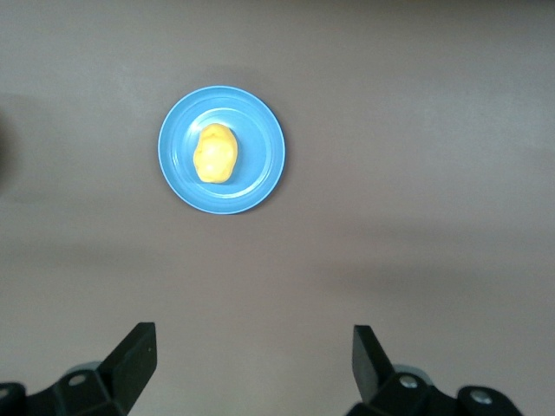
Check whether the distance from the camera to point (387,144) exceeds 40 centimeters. yes
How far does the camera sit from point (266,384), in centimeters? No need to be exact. 61 centimeters
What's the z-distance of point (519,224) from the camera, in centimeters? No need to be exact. 56 centimeters
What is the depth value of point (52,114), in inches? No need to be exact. 21 inches
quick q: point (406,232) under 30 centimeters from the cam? no
